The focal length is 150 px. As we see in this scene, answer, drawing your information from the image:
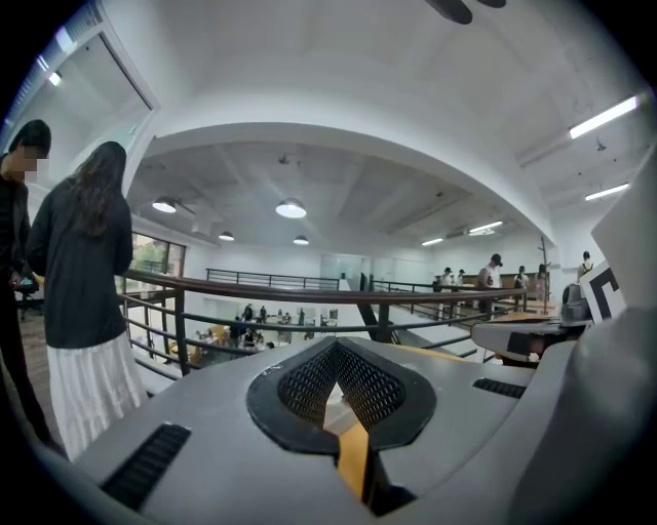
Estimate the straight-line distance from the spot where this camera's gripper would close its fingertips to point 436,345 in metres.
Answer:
1.341

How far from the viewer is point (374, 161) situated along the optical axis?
9.279 ft

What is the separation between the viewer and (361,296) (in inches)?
35.25

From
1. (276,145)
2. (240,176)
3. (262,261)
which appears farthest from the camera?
(262,261)

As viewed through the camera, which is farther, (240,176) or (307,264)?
(307,264)

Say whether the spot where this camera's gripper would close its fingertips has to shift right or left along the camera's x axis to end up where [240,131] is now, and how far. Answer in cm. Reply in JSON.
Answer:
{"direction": "left", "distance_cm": 71.8}

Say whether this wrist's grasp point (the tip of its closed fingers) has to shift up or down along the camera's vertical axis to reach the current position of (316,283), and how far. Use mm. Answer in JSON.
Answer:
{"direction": "down", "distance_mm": 759}

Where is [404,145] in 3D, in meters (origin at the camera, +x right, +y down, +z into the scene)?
(0.573, -0.936, 1.010)

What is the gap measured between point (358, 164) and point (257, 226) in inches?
158.40

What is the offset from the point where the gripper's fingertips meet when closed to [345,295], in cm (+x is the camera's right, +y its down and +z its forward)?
(6.3, 14.2, 77.2)

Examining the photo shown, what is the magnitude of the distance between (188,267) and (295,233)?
4263 millimetres

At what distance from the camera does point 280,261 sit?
562.4 centimetres

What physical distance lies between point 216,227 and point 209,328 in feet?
12.974

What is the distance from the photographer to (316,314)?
6.104 metres

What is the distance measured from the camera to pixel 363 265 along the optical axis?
6.072 metres

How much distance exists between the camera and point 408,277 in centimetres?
607.8

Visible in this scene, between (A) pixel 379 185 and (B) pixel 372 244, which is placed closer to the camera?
(A) pixel 379 185

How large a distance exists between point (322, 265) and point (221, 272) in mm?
3979

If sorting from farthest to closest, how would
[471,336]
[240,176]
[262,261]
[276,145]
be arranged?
[262,261] → [240,176] → [276,145] → [471,336]

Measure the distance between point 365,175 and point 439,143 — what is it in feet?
7.695

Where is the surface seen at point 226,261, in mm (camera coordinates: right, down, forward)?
(-4076, 0, 5301)

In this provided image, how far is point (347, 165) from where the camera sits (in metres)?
2.956

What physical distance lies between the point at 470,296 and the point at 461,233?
5106mm

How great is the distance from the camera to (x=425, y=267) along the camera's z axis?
6161 millimetres

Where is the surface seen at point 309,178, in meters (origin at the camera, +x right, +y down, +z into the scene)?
(-0.556, -1.971, 3.419)

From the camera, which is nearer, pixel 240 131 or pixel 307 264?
pixel 240 131

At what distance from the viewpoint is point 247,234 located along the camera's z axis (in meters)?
5.223
